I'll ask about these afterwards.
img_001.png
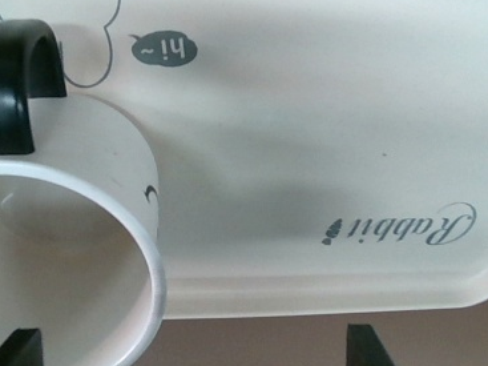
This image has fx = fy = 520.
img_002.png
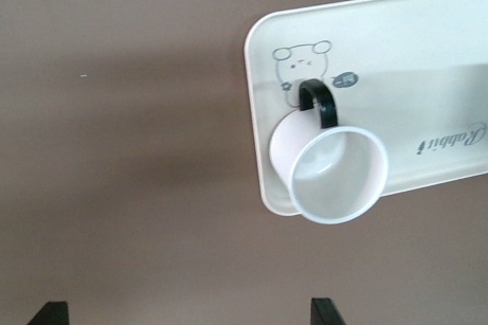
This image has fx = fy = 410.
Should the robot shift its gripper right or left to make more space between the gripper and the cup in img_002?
Left

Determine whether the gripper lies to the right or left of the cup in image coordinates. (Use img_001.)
Right

